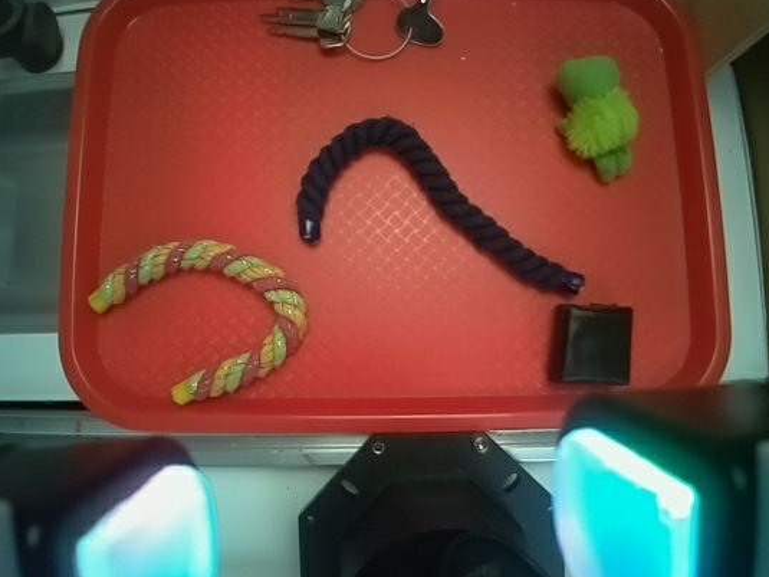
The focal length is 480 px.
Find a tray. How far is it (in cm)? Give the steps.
Location: (203, 111)
Opposite edges: (68, 196), (716, 196)
Apparent size = 716 - 68 = 648 px
True size ≈ 41.3 cm
Depth = focal length · true size / apparent size = 480 · 41.3 / 648 = 30.6 cm
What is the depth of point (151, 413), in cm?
28.1
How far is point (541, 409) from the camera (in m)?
0.279
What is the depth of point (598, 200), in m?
0.304
